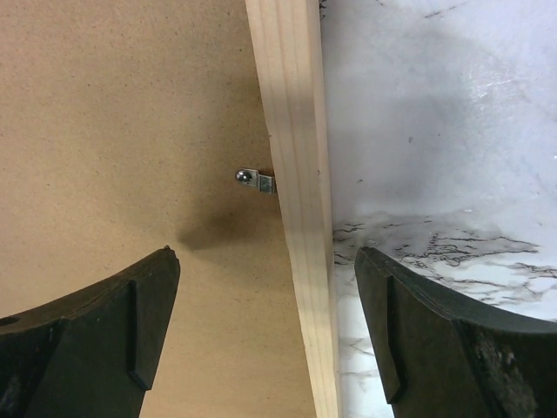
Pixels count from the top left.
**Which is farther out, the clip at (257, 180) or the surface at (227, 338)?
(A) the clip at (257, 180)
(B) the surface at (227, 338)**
B

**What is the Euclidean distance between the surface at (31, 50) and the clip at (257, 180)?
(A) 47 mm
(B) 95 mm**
B

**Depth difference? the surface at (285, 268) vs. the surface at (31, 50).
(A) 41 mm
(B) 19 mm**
A

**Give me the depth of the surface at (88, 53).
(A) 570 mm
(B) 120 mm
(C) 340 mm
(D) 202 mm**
B

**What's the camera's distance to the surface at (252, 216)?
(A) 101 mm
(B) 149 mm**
B

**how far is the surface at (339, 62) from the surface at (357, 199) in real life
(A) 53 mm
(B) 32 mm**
A

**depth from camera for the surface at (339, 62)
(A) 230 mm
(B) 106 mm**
B

